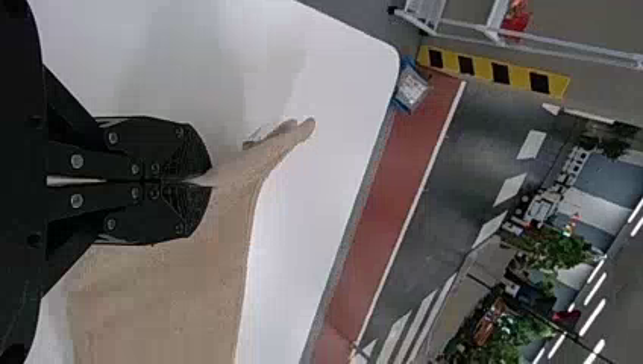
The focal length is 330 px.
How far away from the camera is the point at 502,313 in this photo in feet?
32.161

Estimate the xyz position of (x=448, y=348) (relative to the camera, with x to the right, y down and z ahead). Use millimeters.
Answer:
(3470, 4603, 8948)

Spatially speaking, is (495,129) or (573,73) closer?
(573,73)

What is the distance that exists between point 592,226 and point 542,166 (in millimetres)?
4170

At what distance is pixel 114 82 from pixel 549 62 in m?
1.848

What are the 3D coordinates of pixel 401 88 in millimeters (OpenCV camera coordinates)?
(453, -524, 1871)

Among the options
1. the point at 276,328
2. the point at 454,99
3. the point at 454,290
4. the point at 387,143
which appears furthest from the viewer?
the point at 454,290

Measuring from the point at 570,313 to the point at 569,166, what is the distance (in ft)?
24.505

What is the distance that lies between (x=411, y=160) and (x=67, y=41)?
2.506 metres

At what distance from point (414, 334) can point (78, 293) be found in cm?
602.6

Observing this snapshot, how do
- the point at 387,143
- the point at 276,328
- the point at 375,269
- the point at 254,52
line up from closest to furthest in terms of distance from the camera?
the point at 254,52, the point at 276,328, the point at 387,143, the point at 375,269

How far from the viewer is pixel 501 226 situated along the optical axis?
7631 millimetres

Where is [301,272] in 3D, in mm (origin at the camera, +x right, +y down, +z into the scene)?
(-31, 138, 495)

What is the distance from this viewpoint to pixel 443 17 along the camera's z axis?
182.1 centimetres

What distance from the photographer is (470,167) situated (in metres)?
3.831

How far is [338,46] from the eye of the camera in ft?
1.161

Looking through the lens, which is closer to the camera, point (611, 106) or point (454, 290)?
point (611, 106)

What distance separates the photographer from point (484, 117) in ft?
11.286

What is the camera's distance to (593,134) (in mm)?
10310

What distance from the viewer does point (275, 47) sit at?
30.2 cm

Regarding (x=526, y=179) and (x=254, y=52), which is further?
(x=526, y=179)

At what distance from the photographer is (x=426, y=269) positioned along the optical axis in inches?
170.11

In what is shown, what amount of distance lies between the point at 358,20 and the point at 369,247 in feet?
5.798
